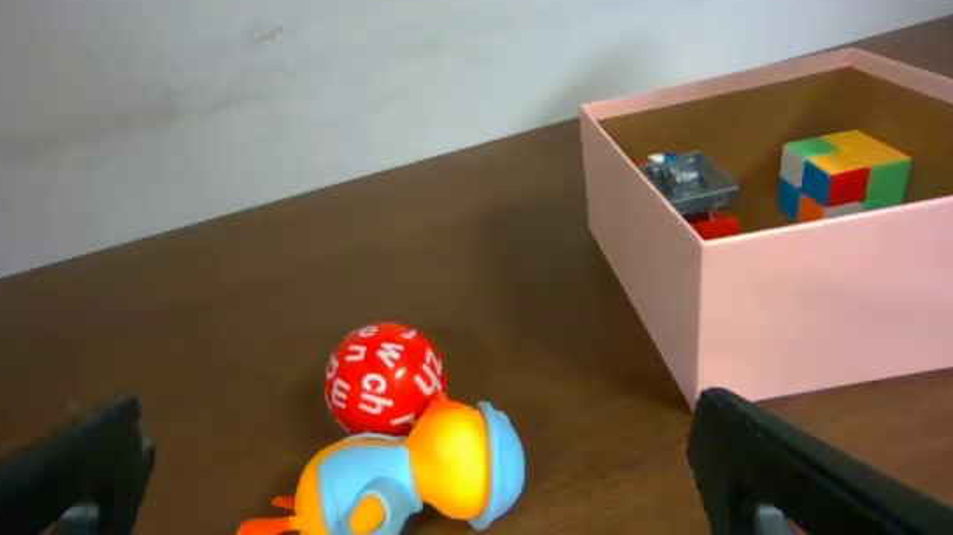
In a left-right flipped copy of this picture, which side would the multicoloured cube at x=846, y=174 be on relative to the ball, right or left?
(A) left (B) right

A

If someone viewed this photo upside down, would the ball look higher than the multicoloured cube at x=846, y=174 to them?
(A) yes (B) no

A

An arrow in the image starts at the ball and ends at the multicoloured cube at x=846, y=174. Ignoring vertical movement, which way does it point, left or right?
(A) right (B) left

A

